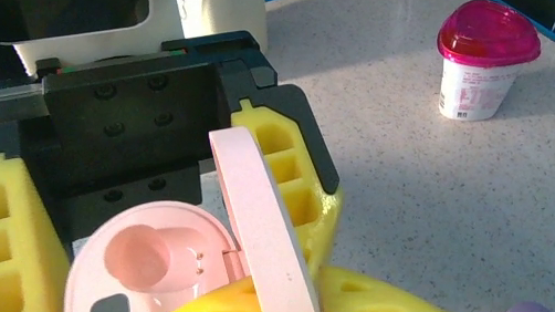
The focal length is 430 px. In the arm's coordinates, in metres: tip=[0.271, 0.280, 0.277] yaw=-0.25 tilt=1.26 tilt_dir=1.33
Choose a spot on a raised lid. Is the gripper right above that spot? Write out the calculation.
Raised lid: pixel (265, 236)
Going straight down, the gripper lands at: (306, 290)
Gap right in the picture ~ -0.006 m
Gap up in the picture ~ -0.002 m
Picture right, in the arm's axes = (cos(yaw), sin(yaw)) = (cos(-0.25), sin(-0.25)) = (0.969, -0.247)
Picture up, in the arm's axes = (-sin(yaw), cos(yaw)) = (0.247, 0.969)
Move = gap right * picture right + gap up * picture up = -0.006 * (0.969, -0.247) + (-0.002) * (0.247, 0.969) = (-0.006, 0.000) m
Goal = tip + move = (0.271, 0.280) + (-0.006, 0.000) = (0.265, 0.280) m
Distance to move = sqrt((-0.006)**2 + 0.000**2) = 0.006 m
Lined up (within 0.02 m)? 0.006 < 0.02, so yes
